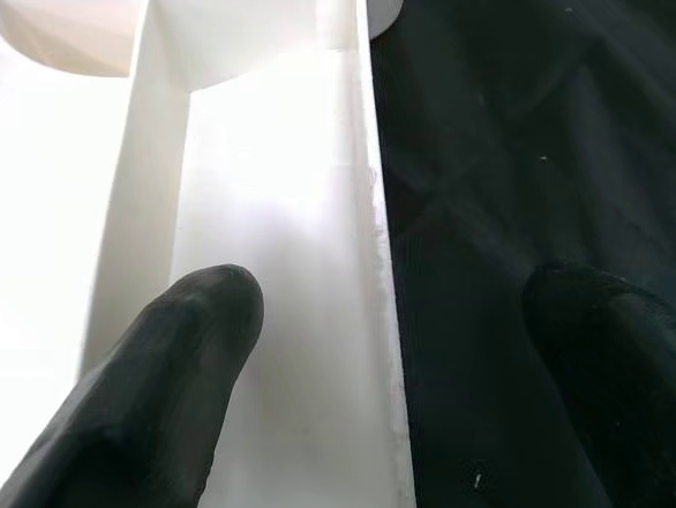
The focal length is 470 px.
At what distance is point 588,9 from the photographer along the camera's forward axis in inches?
6.55

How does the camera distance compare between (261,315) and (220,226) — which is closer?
(261,315)

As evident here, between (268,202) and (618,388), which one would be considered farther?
(268,202)

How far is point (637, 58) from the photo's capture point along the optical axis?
155mm

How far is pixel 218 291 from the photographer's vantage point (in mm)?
81

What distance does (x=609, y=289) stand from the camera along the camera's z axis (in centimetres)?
7.3

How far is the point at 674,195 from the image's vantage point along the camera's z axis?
0.427ft

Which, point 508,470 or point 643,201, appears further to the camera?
point 643,201

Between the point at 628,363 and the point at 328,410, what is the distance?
68mm

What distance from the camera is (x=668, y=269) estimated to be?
12.0 cm

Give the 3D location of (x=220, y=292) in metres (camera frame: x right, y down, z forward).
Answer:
(-0.020, 0.007, 0.081)

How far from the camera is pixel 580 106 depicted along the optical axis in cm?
14.8

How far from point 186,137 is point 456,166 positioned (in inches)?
3.60

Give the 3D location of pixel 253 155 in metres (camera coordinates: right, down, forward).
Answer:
(-0.029, -0.033, 0.160)

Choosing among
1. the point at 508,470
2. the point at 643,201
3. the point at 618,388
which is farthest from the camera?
the point at 643,201

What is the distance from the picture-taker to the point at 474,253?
0.411 feet

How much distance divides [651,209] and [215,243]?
129 millimetres

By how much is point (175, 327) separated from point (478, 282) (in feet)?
0.262

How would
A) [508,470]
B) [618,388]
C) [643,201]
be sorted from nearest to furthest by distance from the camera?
[618,388] → [508,470] → [643,201]

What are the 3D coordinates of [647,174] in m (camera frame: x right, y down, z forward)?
(0.091, -0.023, 0.134)

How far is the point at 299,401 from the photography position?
117 millimetres

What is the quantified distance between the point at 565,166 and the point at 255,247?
9.8 cm

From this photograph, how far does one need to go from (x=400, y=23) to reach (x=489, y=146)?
0.067 m
